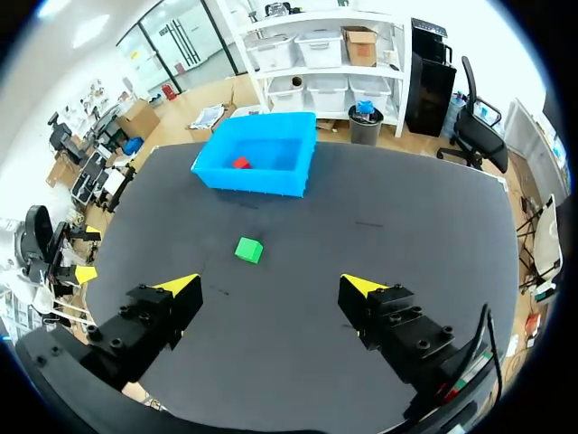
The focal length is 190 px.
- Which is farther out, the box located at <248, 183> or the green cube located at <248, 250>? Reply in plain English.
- The box, it's more distant.
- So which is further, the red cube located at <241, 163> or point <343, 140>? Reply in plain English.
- Point <343, 140> is farther.
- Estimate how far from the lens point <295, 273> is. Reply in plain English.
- Close to 27.5 cm.
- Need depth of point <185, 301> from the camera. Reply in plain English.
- Maybe 7.8 cm.
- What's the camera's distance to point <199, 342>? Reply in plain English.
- Roughly 25.0 cm from the viewpoint.
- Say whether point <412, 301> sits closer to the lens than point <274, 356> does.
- Yep.
